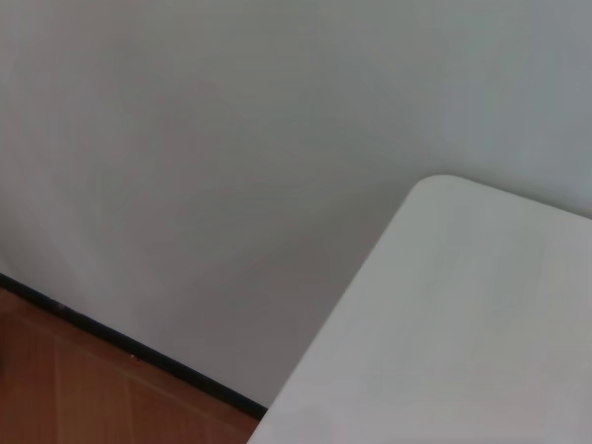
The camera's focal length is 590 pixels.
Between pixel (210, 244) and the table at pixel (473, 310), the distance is 42.3 cm.
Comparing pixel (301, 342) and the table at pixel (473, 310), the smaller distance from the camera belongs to the table at pixel (473, 310).
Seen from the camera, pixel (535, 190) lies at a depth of 44.8 cm.
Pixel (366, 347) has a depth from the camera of 36.1 cm.
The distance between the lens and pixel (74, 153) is 72.8 cm.
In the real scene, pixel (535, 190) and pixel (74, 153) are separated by 53.4 cm, point to point.
